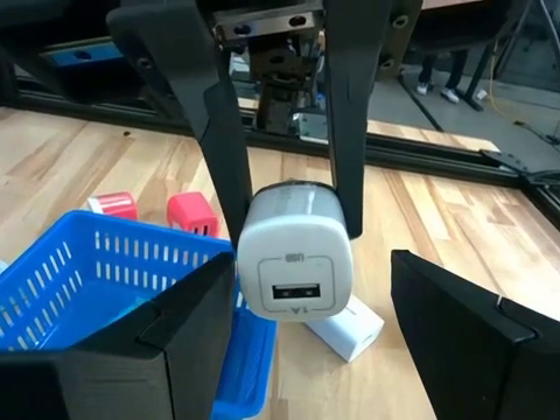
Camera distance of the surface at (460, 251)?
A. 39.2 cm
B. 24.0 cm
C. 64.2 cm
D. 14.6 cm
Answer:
A
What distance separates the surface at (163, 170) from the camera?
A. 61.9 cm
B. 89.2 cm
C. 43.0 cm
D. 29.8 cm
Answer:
C
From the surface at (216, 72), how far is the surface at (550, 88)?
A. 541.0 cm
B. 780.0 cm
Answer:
A
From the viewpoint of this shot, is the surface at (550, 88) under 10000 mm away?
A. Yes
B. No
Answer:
A
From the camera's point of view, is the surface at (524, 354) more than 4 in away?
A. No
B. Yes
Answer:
A
